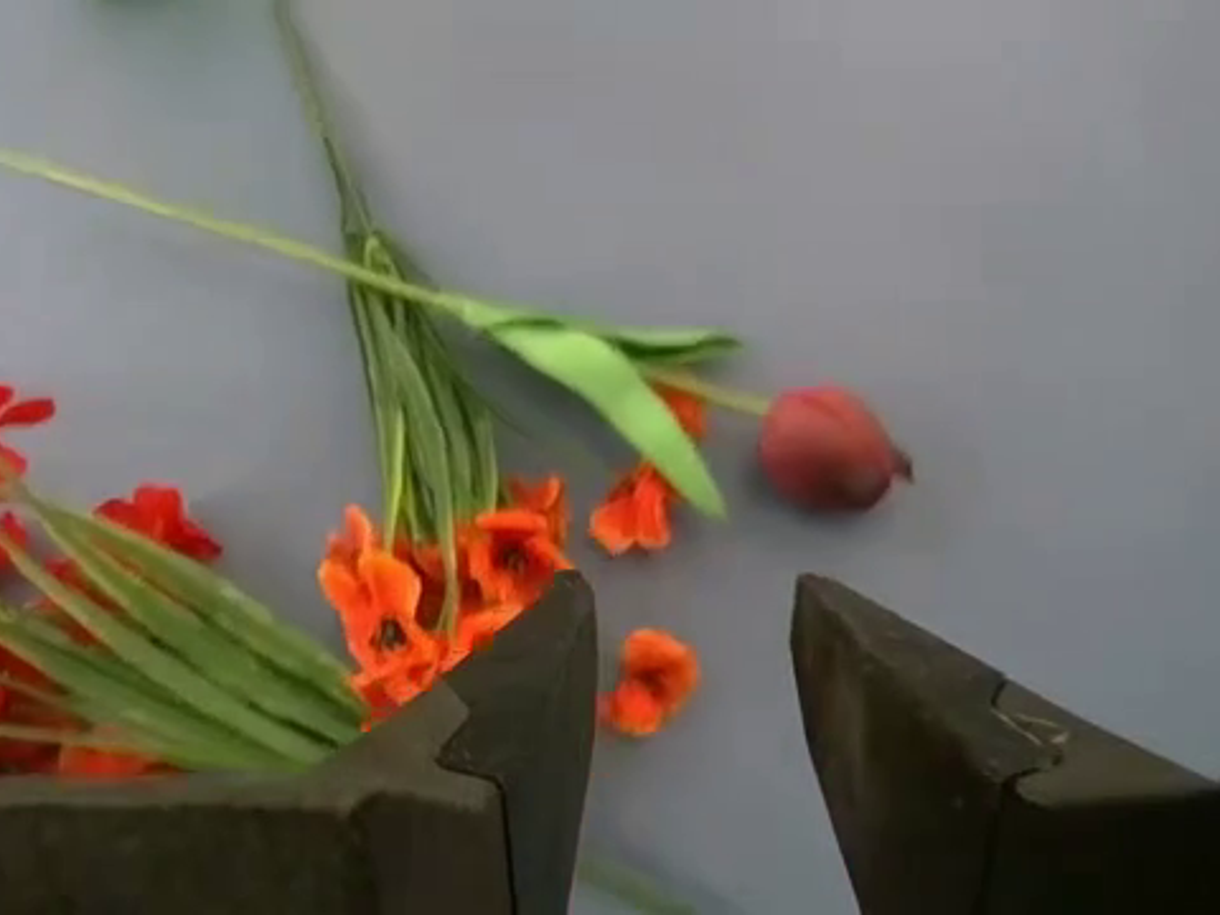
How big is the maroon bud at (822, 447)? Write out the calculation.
Actual span ≈ 4.3 cm
Edges: (781, 394), (867, 507)
Span in pixels = √((867 - 781)² + (507 - 394)²) = 142 px
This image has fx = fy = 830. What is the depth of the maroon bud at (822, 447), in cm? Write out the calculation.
Depth = focal length · actual span / span in pixels = 830 · 4.3 / 142 = 25.1 cm
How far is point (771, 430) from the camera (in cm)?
25.1
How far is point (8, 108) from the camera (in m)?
0.32
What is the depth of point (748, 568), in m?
0.26
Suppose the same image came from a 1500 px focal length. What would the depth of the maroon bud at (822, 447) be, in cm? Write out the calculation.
Depth = focal length · actual span / span in pixels = 1500 · 4.3 / 142 = 45.4 cm
